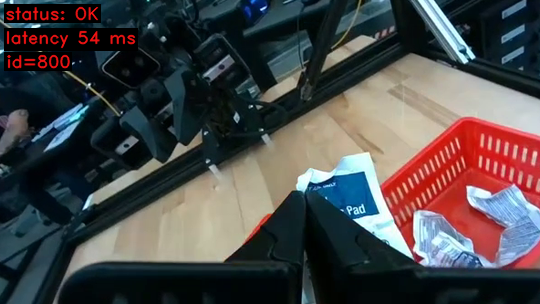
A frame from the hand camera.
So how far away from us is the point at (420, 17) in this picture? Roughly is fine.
~475 millimeters
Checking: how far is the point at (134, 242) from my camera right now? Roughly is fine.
~480 millimeters
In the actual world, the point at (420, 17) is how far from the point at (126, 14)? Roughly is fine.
~438 millimeters
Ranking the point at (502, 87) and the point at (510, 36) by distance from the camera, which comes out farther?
The point at (510, 36)
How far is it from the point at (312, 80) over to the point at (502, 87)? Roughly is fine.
~260 millimeters
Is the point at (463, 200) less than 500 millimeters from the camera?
Yes
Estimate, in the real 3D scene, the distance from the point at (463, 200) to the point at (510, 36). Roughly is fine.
~430 millimeters
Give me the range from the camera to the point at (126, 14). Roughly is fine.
~337 millimeters
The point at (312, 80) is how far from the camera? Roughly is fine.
~491 millimeters
